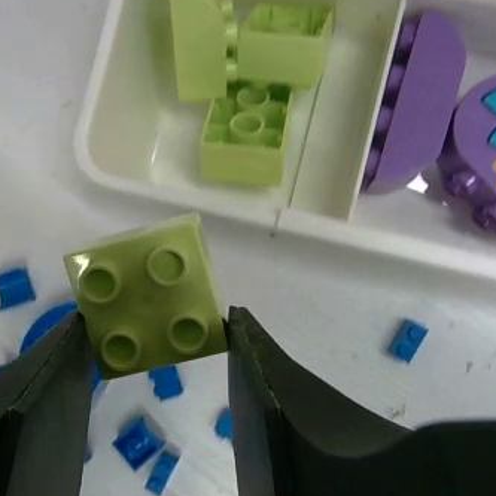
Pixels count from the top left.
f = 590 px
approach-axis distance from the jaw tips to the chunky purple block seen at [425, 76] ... 9.4 cm
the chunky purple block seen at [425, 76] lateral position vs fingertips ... right by 9.0 cm
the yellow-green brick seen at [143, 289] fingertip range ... 1.7 cm
